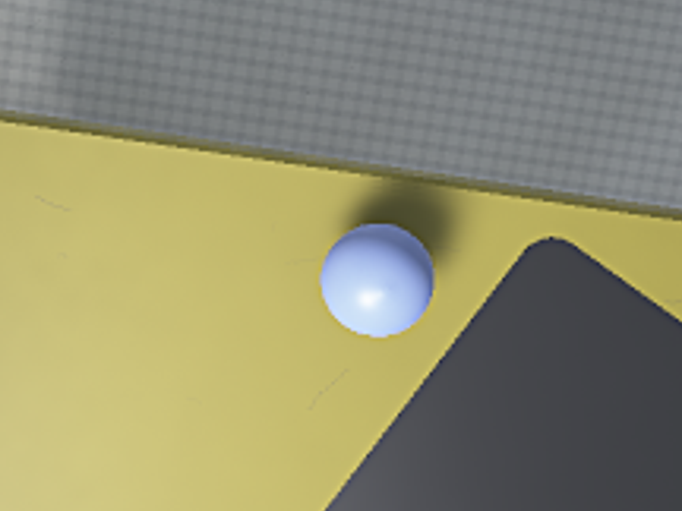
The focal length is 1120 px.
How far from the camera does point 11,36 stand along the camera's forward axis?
105.4cm

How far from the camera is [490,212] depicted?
0.408 metres

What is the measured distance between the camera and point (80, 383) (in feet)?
1.317

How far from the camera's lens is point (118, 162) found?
0.388 metres

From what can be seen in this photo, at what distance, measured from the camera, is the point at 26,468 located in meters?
0.405

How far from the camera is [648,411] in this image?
42.9 cm

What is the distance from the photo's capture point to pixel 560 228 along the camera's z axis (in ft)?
1.351
